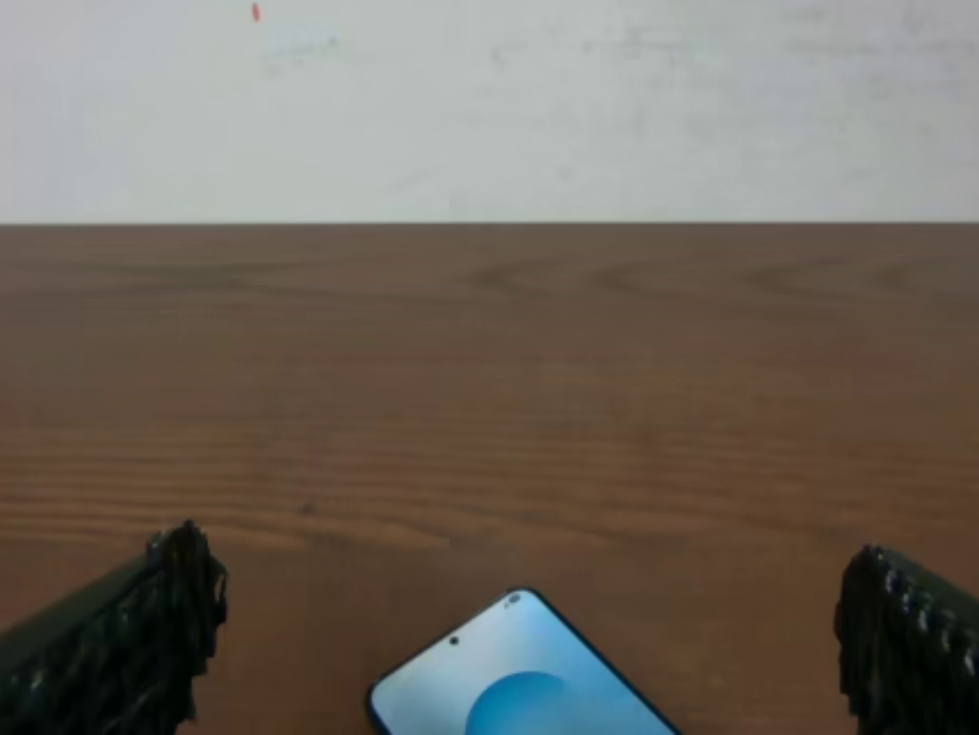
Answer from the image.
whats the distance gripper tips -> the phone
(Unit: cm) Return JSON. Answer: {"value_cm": 18.7}
